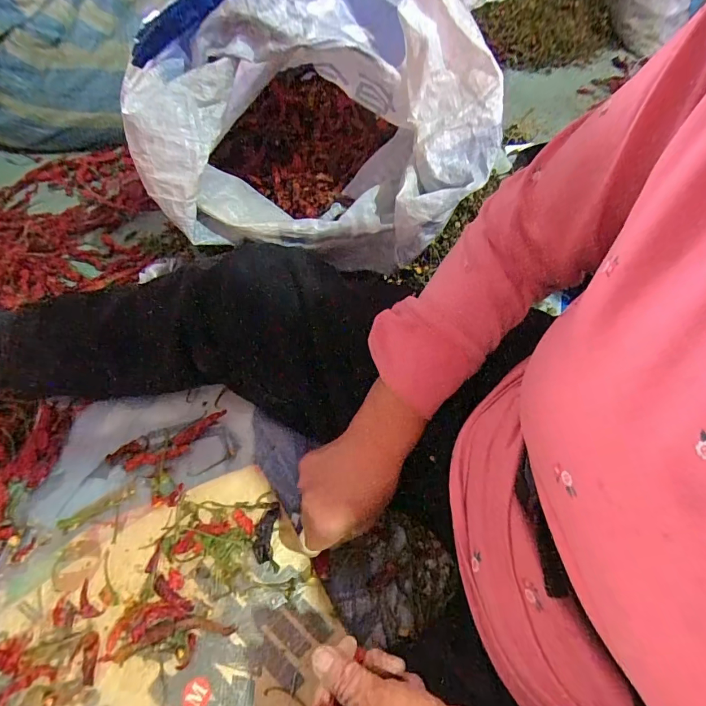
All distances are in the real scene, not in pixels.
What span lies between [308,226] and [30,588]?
1.386 feet

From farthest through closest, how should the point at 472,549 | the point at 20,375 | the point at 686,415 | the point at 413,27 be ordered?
the point at 20,375 → the point at 413,27 → the point at 472,549 → the point at 686,415

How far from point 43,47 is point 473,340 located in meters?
0.944

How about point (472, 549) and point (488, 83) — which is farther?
point (488, 83)

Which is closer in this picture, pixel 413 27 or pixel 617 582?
pixel 617 582

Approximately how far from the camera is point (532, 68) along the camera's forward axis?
103.8 cm

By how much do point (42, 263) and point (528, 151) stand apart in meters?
0.758

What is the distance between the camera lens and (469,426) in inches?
13.16

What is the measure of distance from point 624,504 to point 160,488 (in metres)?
0.400

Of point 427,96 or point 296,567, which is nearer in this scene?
point 296,567

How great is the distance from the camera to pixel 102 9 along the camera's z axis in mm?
765

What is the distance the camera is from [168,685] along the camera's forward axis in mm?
340

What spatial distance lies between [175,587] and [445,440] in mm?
286

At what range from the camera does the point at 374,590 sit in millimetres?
396

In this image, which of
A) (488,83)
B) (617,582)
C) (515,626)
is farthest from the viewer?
(488,83)

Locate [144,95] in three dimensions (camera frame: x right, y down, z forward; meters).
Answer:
(-0.193, -0.241, 0.388)

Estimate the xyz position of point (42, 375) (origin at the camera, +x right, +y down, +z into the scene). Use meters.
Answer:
(-0.371, 0.027, 0.513)

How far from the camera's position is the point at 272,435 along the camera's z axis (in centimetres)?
45.2

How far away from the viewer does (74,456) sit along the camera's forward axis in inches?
18.35

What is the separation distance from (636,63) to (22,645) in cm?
161.7

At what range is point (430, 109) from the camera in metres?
0.441

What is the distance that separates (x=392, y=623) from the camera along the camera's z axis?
1.253 feet

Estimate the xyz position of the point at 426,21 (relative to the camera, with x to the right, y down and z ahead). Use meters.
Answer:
(0.070, -0.309, 0.379)
